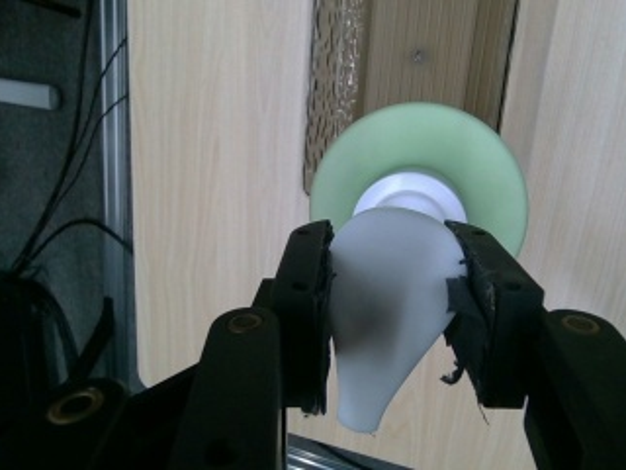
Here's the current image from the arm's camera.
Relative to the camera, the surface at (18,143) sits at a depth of 1453mm.
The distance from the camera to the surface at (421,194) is 139mm.
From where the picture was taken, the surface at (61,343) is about 1530mm away.
